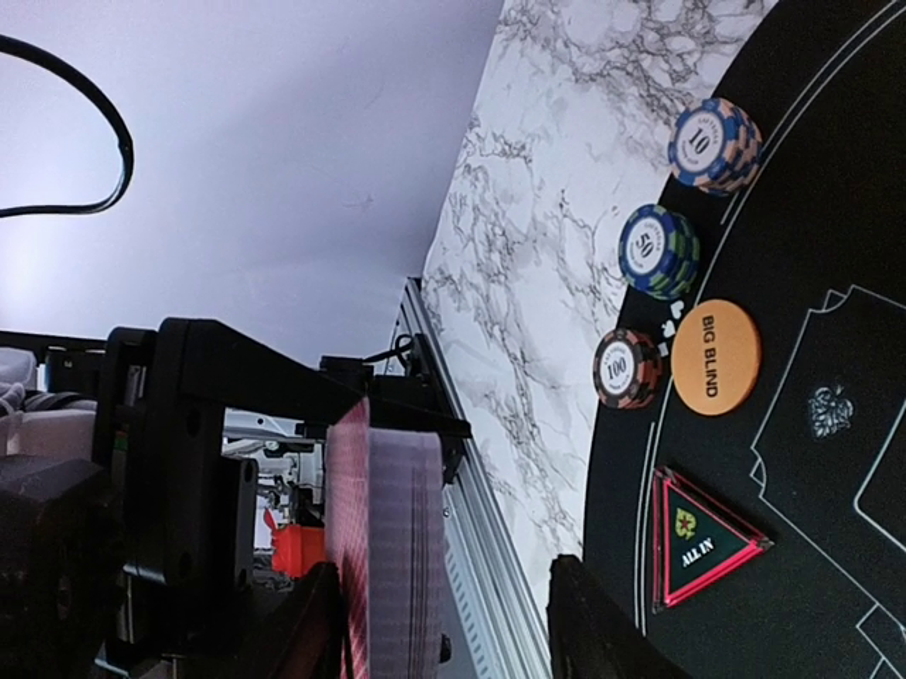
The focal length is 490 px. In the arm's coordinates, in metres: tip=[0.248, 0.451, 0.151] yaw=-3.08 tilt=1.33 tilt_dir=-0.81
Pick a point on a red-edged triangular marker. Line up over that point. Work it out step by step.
Red-edged triangular marker: pixel (702, 541)
Where the gripper would land: (791, 522)
Offset right in the picture ≈ -0.042 m
Offset up in the picture ≈ -0.003 m
Picture right, in the arm's axes = (cos(yaw), sin(yaw)) = (cos(-3.08), sin(-3.08)) = (-0.998, -0.062)
Picture up, in the arm's axes = (-sin(yaw), cos(yaw)) = (0.062, -0.998)
Move = offset right × picture right + offset up × picture up = -0.042 × (-0.998, -0.062) + (-0.003) × (0.062, -0.998) = (0.042, 0.006) m
New position = tip + move = (0.248, 0.451) + (0.042, 0.006) = (0.290, 0.457) m
Distance to move = √(0.042² + 0.006²) = 0.042 m
Already lined up (within 0.02 m)? 0.042 ≥ 0.02, so no
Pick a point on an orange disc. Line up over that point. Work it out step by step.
Orange disc: pixel (715, 357)
Where the gripper would land: (791, 522)
Offset right in the picture ≈ -0.023 m
Offset up in the picture ≈ 0.073 m
Picture right, in the arm's axes = (cos(yaw), sin(yaw)) = (cos(-3.08), sin(-3.08)) = (-0.998, -0.062)
Picture up, in the arm's axes = (-sin(yaw), cos(yaw)) = (0.062, -0.998)
Move = offset right × picture right + offset up × picture up = -0.023 × (-0.998, -0.062) + 0.073 × (0.062, -0.998) = (0.027, -0.071) m
New position = tip + move = (0.248, 0.451) + (0.027, -0.071) = (0.275, 0.380) m
Distance to move = √(0.027² + (-0.071)²) = 0.076 m
Already lined up (within 0.02 m)? 0.076 ≥ 0.02, so no
